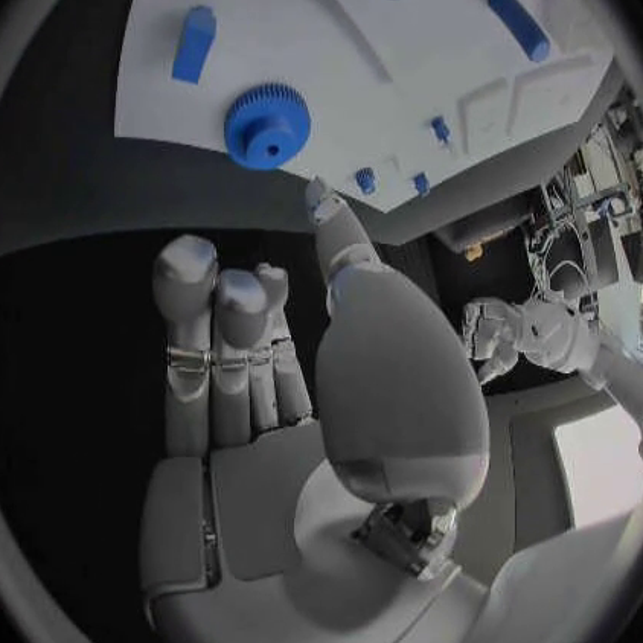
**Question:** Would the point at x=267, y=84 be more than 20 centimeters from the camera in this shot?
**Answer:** No.

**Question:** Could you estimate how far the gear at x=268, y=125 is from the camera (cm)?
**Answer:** About 10.1 centimeters.

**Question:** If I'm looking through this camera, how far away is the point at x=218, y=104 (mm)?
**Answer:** Close to 89 millimeters.

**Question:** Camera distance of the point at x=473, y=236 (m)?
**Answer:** Depth: 1.072 meters.

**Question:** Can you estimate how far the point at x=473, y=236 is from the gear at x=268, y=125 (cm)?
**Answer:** Somewhere around 144.0 centimeters.

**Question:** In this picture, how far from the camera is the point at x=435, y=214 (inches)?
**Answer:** The camera is 18.6 inches from the point at x=435, y=214.

